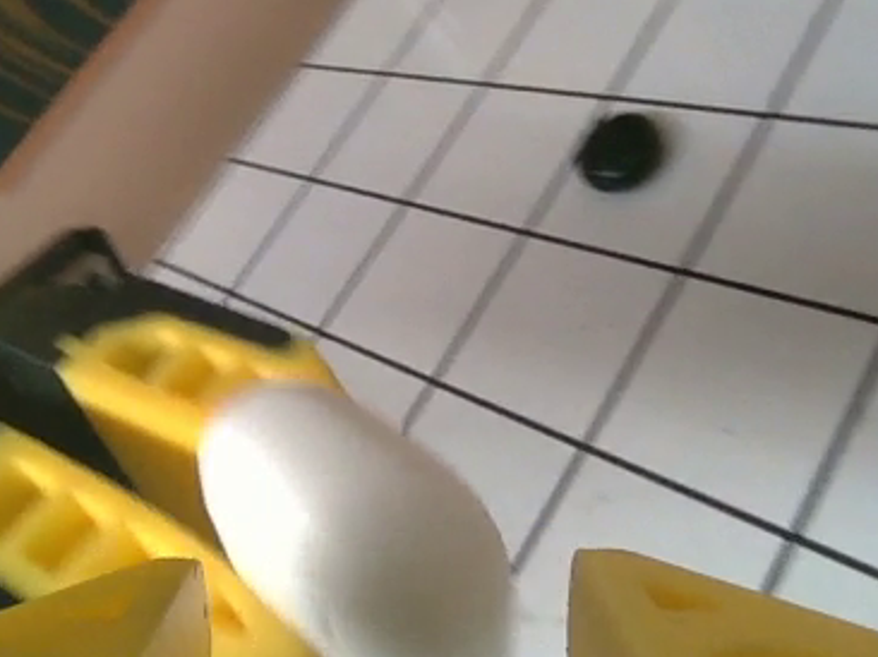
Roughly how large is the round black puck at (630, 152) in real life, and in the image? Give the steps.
Physical size ≈ 4.5 cm
Opposite edges: (579, 152), (663, 152)
Size in the image = 663 − 579 = 84 px
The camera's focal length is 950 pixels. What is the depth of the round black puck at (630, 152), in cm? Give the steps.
Depth = focal length × physical size / size in the image = 950 × 4.5 / 84 = 50.9 cm
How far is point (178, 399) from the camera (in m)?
0.148
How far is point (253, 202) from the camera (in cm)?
70.6
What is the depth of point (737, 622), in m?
0.073
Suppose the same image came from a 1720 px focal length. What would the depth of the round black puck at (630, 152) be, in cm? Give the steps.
Depth = focal length × physical size / size in the image = 1720 × 4.5 / 84 = 92.1 cm
